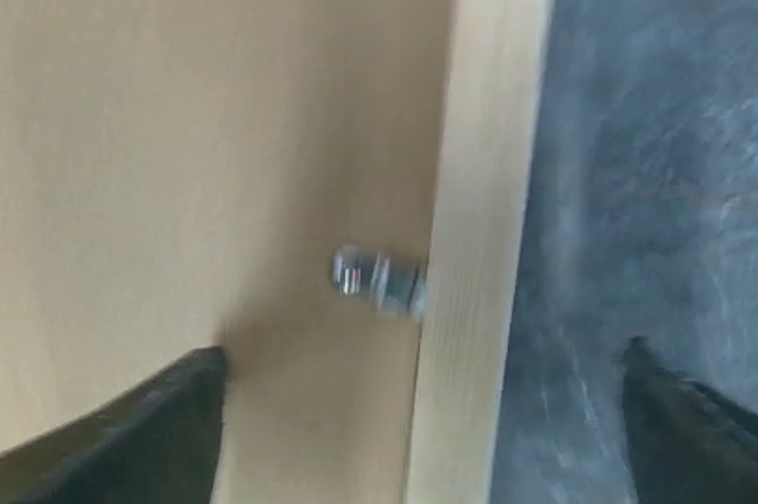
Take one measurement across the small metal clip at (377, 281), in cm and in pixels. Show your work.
Physical span ≈ 1.8 cm
Edge pixels: (332, 268), (425, 296)
Apparent span = √((425 - 332)² + (296 - 268)²) = 97 px
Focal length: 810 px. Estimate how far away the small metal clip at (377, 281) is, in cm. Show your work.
Depth = focal length × physical span / apparent span = 810 × 1.8 / 97 = 15.0 cm
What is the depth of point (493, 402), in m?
0.156
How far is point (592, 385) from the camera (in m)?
0.163
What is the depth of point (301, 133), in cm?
14.4
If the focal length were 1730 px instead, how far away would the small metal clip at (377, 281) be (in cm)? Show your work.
Depth = focal length × physical span / apparent span = 1730 × 1.8 / 97 = 32.1 cm
